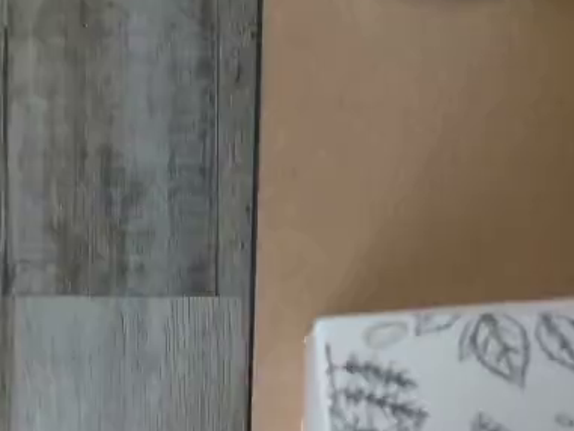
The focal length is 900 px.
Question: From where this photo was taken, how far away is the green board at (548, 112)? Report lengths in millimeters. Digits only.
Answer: Not in the image.

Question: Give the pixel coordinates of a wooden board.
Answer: (452, 145)

